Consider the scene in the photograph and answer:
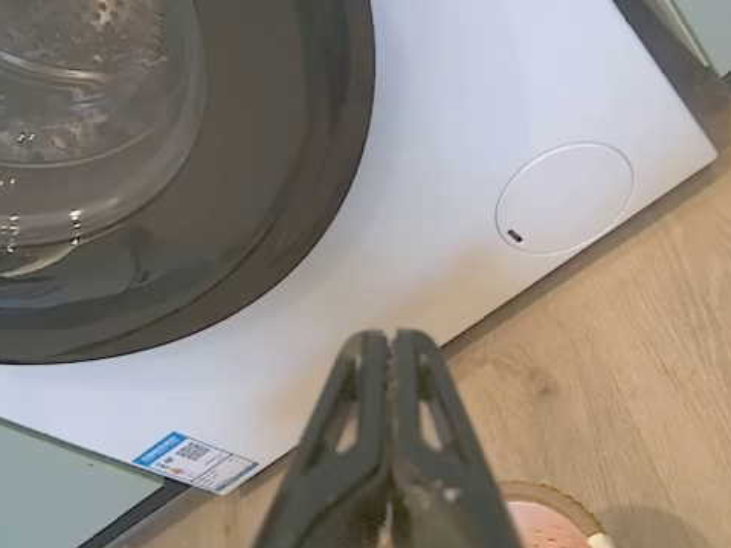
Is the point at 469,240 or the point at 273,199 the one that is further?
the point at 469,240

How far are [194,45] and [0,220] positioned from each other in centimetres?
20.5

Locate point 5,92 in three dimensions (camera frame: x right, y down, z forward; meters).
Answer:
(-0.229, -0.116, 0.474)

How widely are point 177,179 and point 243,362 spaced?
208 millimetres

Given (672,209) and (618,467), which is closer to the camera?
(618,467)

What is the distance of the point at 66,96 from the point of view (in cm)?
47.9

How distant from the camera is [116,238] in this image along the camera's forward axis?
52.3 centimetres

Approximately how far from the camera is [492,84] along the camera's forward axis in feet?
1.591

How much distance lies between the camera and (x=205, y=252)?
51.3 centimetres

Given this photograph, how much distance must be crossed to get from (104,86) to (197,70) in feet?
0.240

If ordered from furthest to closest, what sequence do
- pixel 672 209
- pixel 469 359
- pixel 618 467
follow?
pixel 469 359, pixel 672 209, pixel 618 467

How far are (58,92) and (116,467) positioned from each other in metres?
0.414

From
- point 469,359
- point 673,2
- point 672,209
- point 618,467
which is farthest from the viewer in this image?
point 469,359

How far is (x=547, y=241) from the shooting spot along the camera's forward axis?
0.595 metres

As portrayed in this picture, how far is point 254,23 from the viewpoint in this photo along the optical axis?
405mm

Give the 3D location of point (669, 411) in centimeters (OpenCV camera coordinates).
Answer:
(21.1, 9.5, 52.7)

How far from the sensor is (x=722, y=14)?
0.486 m

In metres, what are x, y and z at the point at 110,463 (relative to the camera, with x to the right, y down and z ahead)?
(-0.248, 0.183, 0.748)

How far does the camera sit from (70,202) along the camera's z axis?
523mm

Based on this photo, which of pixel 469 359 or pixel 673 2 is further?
pixel 469 359

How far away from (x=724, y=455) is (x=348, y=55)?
13.67 inches

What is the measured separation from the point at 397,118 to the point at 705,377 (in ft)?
0.910

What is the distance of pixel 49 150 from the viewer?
0.504 m
